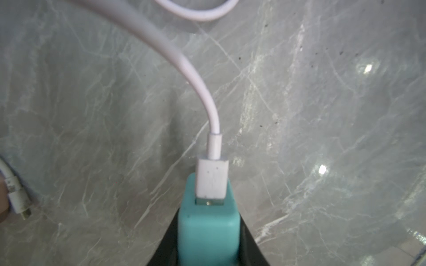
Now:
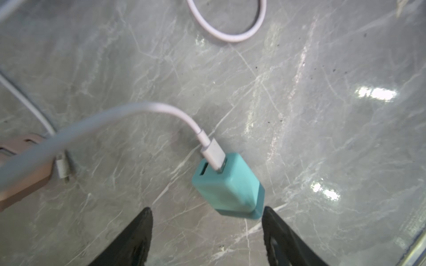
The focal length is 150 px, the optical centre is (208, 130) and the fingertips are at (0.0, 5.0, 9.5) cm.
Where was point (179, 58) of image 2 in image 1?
[138, 55]
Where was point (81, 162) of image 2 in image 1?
[42, 191]
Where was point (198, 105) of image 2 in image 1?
[171, 113]
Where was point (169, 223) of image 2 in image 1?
[156, 246]
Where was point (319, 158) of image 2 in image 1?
[325, 162]
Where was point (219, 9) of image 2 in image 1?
out of view
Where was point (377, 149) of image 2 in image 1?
[394, 146]
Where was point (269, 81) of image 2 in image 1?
[258, 75]
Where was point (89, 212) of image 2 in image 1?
[64, 242]
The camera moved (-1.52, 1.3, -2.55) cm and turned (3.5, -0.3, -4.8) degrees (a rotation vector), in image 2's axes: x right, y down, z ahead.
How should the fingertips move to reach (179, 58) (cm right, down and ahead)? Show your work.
In image 1: (138, 55)
Lens distortion: small
Without the rotation = (138, 55) rotated by (-3.5, 0.3, 4.8) degrees = (147, 61)
Disparity in x = 147 - 179 = -32 px
Pixels from centre = 147 - 208 = -61 px
Depth = (focal length × move right - pixels from centre × move ahead) / disparity = (150 × (-1.52) - (-61) × (-2.55)) / (-32) = (-228 - 155.55) / (-32) = -383.55 / (-32) = 12.0 cm
Right of the camera ≈ -2.3 cm
Down from the camera ≈ -5.4 cm
From the fingertips = (right, down, depth) - fingertips = (-2.3, -5.4, 12.0) - (0.0, 5.0, 9.5) = (-2.3, -10.4, 2.5) cm
Is that point where the fingertips would close? no
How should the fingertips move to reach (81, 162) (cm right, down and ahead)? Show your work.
In image 1: (42, 191)
Lens distortion: small
Without the rotation = (42, 191) rotated by (-3.5, 0.3, 4.8) degrees = (35, 187)
Disparity in x = 35 - 81 = -46 px
Pixels from centre = 35 - 208 = -173 px
Depth = (focal length × move right - pixels from centre × move ahead) / disparity = (150 × (-1.52) - (-173) × (-2.55)) / (-46) = (-228 - 441.15) / (-46) = -669.15 / (-46) = 14.5 cm
Right of the camera ≈ -12.3 cm
Down from the camera ≈ 2.9 cm
From the fingertips = (right, down, depth) - fingertips = (-12.3, 2.9, 14.5) - (0.0, 5.0, 9.5) = (-12.3, -2.1, 5.0) cm
Is that point where the fingertips would close? no
